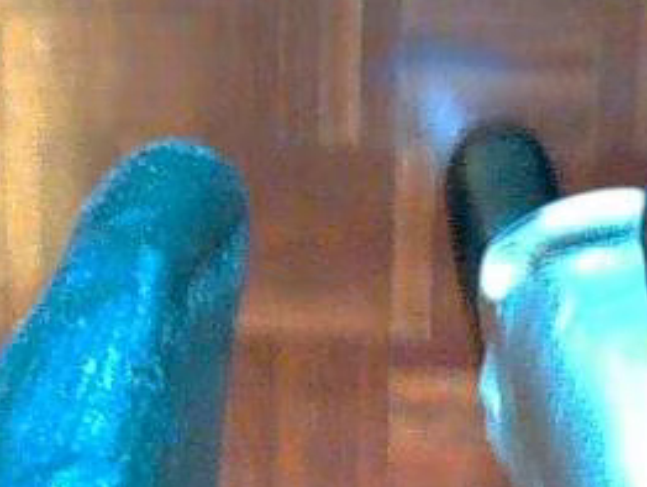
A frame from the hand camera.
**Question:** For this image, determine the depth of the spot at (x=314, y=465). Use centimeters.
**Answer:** Depth: 70.1cm.

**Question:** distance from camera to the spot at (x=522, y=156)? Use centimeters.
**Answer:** Estimated at 61.5cm.

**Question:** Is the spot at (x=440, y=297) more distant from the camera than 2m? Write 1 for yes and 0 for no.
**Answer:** 0

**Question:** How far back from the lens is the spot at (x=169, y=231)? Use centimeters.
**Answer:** It's about 8.0cm away.

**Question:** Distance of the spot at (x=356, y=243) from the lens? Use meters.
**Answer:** Approximately 0.667m.

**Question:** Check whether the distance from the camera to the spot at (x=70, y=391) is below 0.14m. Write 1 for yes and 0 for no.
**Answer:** 1

